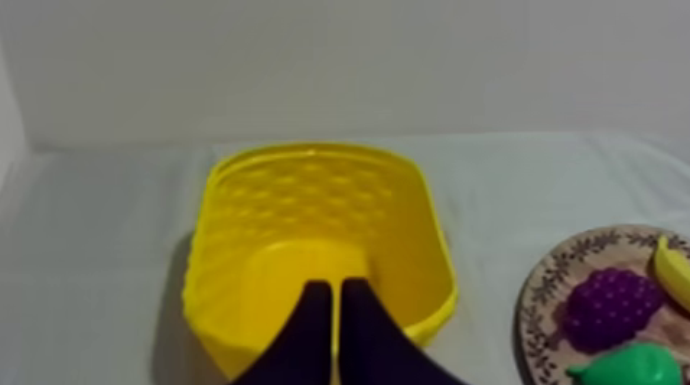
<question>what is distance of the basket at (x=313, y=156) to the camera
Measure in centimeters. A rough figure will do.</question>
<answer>approximately 52 centimeters</answer>
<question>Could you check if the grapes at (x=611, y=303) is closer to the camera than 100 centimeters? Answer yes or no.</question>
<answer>yes</answer>
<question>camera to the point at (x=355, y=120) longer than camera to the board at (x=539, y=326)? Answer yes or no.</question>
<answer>yes</answer>
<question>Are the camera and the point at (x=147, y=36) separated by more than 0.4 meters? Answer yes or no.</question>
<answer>yes</answer>
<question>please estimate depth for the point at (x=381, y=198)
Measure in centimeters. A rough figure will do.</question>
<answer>approximately 54 centimeters</answer>
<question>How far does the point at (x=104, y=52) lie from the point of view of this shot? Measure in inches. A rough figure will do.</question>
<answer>approximately 25 inches</answer>
